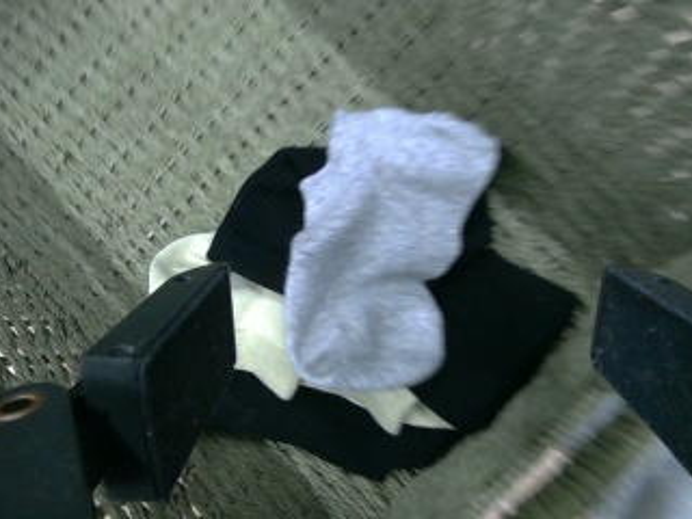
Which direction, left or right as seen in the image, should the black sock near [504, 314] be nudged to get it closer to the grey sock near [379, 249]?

left

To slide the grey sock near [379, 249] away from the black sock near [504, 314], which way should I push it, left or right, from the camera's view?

left

